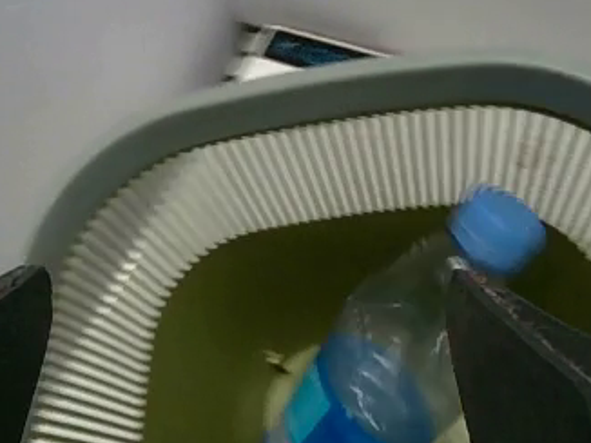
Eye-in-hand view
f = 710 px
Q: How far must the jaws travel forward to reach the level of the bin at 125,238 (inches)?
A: The bin at 125,238 is 4.1 in ahead.
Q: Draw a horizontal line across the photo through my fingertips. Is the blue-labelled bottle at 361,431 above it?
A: No.
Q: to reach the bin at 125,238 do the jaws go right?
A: No
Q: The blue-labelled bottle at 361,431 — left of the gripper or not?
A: No
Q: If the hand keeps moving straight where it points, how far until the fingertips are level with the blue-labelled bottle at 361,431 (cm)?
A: 4.3 cm more.
